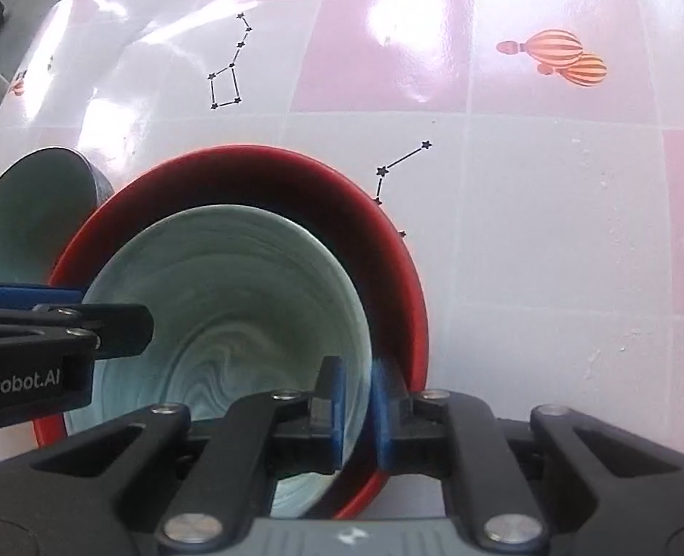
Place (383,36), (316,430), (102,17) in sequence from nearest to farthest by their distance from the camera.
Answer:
(316,430), (383,36), (102,17)

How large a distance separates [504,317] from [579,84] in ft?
0.489

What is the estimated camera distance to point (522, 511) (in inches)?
2.40

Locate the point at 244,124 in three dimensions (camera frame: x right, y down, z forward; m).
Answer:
(-0.063, -0.098, 0.336)

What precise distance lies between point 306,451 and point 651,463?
58 millimetres

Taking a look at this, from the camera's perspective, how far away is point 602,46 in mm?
290

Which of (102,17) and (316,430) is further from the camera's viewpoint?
(102,17)

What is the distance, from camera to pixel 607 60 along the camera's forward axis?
28.6 centimetres

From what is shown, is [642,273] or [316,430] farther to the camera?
[642,273]

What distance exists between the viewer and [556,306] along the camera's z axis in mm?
251

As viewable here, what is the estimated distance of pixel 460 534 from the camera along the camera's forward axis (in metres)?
0.058

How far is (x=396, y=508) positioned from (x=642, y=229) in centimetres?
18.3

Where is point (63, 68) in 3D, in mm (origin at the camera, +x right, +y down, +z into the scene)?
(-247, -181, 410)

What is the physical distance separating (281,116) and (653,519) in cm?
31.5

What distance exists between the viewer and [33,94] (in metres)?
0.410

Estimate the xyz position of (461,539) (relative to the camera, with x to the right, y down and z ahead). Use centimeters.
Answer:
(1.4, 3.1, 5.7)

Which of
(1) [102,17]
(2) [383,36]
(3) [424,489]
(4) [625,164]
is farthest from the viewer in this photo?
(1) [102,17]

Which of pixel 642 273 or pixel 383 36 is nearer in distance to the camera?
pixel 642 273

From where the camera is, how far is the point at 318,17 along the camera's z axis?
1.159ft

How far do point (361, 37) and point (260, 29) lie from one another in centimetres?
7.9

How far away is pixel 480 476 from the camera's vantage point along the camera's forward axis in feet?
0.231

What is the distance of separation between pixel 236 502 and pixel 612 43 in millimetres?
338

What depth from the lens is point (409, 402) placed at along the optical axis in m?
0.107
